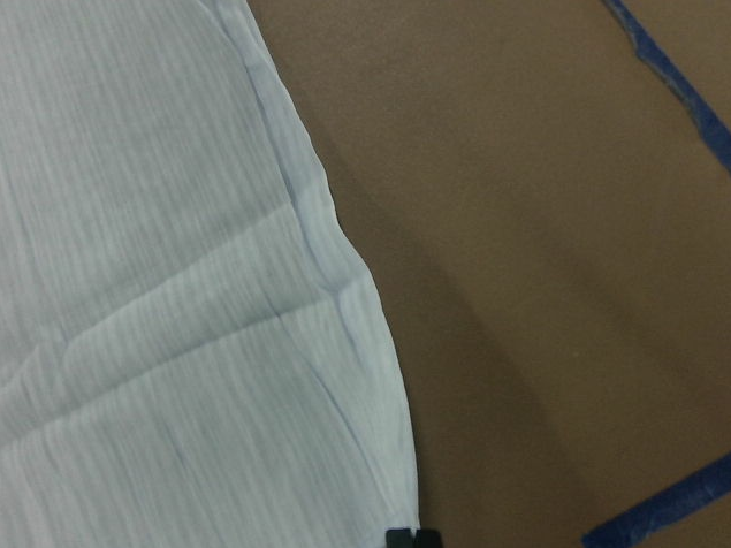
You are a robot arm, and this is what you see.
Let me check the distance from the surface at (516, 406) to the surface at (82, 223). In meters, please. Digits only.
0.194

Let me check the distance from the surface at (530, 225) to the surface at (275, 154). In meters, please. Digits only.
0.107

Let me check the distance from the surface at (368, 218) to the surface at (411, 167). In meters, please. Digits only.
0.027

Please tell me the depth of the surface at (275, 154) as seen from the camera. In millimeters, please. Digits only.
223

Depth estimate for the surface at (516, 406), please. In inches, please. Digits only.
7.4

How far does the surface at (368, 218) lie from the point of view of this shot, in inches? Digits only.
8.3

